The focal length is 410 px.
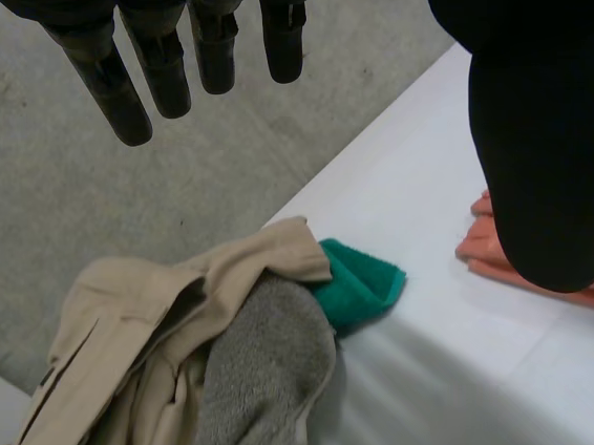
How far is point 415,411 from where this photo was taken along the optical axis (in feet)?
0.787

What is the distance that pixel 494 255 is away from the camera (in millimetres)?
281

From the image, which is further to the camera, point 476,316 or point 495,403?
point 476,316

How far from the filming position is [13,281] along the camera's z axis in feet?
2.011

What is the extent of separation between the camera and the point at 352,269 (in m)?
0.352

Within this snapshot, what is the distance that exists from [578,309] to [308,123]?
57.0cm

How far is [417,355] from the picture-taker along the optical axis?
27.1cm

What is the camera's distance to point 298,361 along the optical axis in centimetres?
27.2

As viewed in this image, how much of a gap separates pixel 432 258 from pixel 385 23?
0.569 meters

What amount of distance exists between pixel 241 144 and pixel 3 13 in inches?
14.41

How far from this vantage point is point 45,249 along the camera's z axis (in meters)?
0.622

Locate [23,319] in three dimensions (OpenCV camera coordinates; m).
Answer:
(-0.422, 0.150, 0.626)

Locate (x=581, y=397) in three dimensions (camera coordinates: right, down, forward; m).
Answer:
(0.134, 0.082, 0.189)

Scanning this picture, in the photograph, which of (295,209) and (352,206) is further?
(295,209)

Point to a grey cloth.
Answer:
(266,393)

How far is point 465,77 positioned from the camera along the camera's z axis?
0.611 m

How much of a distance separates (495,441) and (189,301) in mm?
189

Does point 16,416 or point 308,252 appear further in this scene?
point 16,416
